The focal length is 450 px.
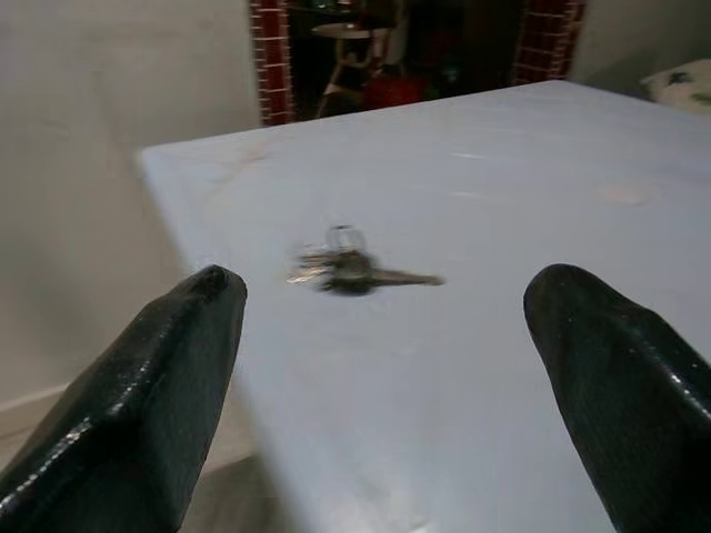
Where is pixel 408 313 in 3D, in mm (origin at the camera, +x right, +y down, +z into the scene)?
(33, 36, 278)

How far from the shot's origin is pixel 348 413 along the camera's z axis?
8.47 inches

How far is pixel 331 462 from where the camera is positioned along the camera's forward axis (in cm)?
19.3

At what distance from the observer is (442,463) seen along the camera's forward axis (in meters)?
0.191

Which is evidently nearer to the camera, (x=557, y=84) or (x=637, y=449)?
(x=637, y=449)

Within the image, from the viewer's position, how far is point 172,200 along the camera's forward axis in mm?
424

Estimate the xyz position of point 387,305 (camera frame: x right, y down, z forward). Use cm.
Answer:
(2.1, 3.2, 28.4)

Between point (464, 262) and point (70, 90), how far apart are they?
85.5 cm

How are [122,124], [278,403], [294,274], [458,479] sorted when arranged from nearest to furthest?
[458,479] → [278,403] → [294,274] → [122,124]

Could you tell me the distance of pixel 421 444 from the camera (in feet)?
0.655

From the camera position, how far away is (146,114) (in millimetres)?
893

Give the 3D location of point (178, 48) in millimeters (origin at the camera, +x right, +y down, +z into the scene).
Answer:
(-340, -397, 871)

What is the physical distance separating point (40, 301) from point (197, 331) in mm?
1068

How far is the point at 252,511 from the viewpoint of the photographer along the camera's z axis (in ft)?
2.827

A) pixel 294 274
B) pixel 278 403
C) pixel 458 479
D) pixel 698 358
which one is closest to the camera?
pixel 698 358

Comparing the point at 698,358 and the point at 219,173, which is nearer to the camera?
the point at 698,358

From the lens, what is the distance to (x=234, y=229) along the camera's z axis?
1.219 ft

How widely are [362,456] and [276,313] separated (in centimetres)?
11.1

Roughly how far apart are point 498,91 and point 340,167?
0.542 metres

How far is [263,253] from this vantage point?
1.106 feet

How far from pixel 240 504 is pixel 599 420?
3.139ft

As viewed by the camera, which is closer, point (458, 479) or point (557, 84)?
point (458, 479)

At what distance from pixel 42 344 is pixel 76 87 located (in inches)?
21.64
